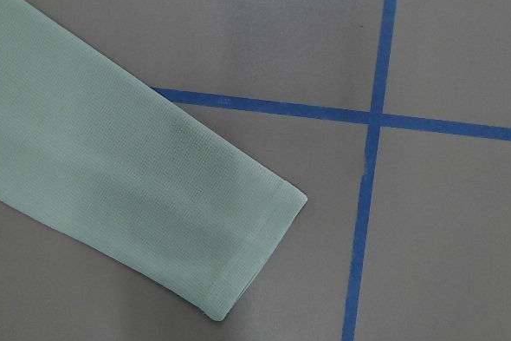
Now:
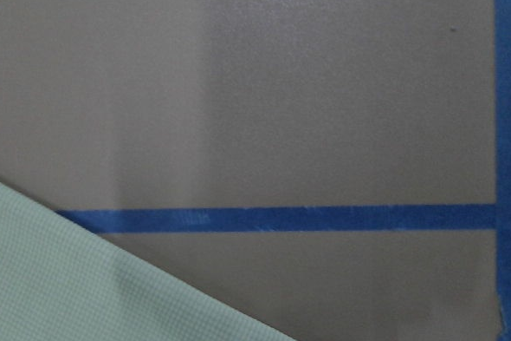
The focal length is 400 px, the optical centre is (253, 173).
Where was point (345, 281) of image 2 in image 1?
[293, 141]
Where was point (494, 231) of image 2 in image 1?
[367, 125]
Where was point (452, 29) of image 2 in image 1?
[361, 26]
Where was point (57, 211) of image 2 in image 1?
[151, 86]
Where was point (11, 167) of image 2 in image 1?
[126, 60]
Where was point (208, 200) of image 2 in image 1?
[231, 92]
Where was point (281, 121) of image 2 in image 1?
[274, 58]
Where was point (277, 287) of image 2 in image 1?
[260, 141]
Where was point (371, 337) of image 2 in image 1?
[302, 170]
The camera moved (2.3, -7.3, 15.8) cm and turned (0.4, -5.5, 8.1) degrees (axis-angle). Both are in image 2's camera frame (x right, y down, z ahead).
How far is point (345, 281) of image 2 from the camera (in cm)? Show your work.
In image 1: (293, 141)
Lens distortion: small
Corrected for the turn = (293, 141) rotated by (-0.4, 5.5, -8.1) degrees = (327, 135)
Disparity in y = 135 - 281 = -146 px
Pixels from centre = 135 - 173 = -38 px
Depth = (focal length * move down - pixels from centre * move ahead) / disparity = (400 * (-7.3) - (-38) * 15.8) / (-146) = (-2920 - (-600.4)) / (-146) = -2319.6 / (-146) = 15.9 cm
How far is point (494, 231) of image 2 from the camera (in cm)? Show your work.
In image 1: (367, 125)
Lens distortion: small
Corrected for the turn = (367, 125) rotated by (-0.4, 5.5, -8.1) degrees = (401, 108)
Disparity in y = 108 - 231 = -123 px
Pixels from centre = 108 - 173 = -65 px
Depth = (focal length * move down - pixels from centre * move ahead) / disparity = (400 * (-7.3) - (-65) * 15.8) / (-123) = (-2920 - (-1027)) / (-123) = -1893 / (-123) = 15.4 cm
